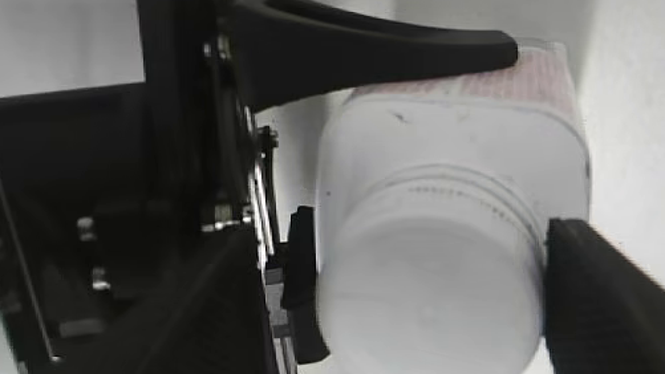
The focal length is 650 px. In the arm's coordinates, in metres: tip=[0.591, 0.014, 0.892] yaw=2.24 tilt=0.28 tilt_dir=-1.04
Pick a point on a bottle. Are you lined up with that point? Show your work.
Bottle: pixel (446, 174)
Spot straight below the gripper: (403, 270)
Gap right in the picture ≈ 0.006 m
Gap up in the picture ≈ 0.019 m
Picture right, in the arm's axes = (cos(yaw), sin(yaw)) = (cos(2.24), sin(2.24)) = (-0.620, 0.784)
Picture up, in the arm's axes = (-sin(yaw), cos(yaw)) = (-0.784, -0.620)
Move = gap right * picture right + gap up * picture up = 0.006 * (-0.620, 0.784) + 0.019 * (-0.784, -0.620) = (-0.019, -0.007) m
Goal = tip + move = (0.591, 0.014) + (-0.019, -0.007) = (0.572, 0.007) m
Distance to move = sqrt((-0.019)^2 + (-0.007)^2) = 0.02025 m
Lined up (within 0.02 m)? 0.02025 >= 0.02, so no
